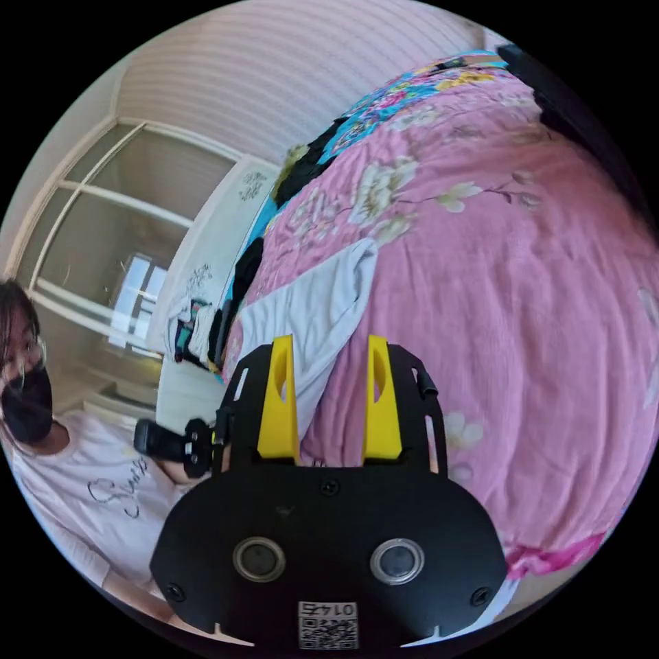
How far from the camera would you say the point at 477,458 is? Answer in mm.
About 100 millimeters from the camera.
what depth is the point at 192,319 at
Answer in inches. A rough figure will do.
About 36 inches.
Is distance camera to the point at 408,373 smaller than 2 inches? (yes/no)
no
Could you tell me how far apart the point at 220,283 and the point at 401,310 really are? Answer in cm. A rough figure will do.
147 centimeters or so.
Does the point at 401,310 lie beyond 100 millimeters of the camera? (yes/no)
yes
